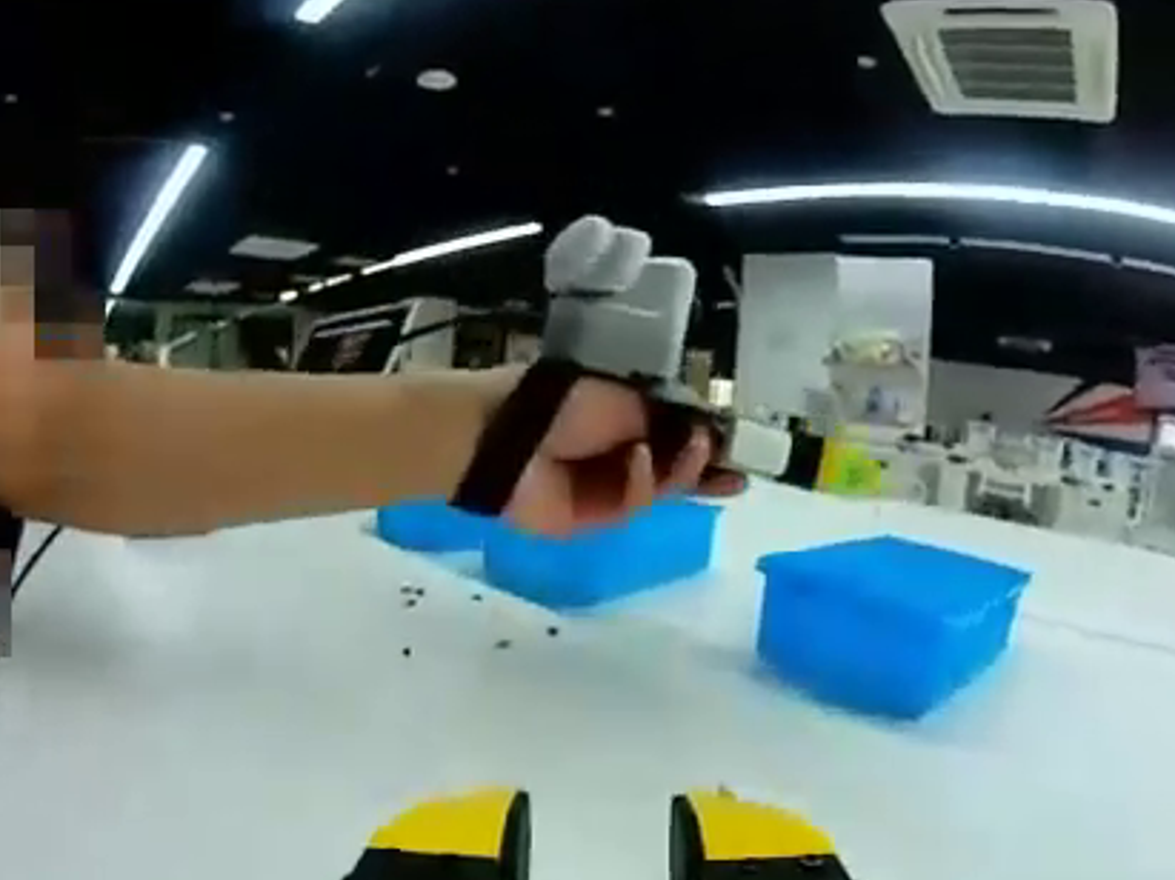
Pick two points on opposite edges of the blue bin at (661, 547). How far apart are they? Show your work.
Physical span: about 18.1 cm
Edges: (487, 575), (713, 539)
Apparent span = sqrt((713 - 487)^2 + (575 - 539)^2) = 229 px
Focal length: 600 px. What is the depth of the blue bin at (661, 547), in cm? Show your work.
Depth = focal length * physical span / apparent span = 600 * 18.1 / 229 = 47.4 cm
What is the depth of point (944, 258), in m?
4.416
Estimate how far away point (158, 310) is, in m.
4.263
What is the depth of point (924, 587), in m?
0.384
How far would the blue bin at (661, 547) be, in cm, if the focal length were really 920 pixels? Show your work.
Depth = focal length * physical span / apparent span = 920 * 18.1 / 229 = 72.7 cm
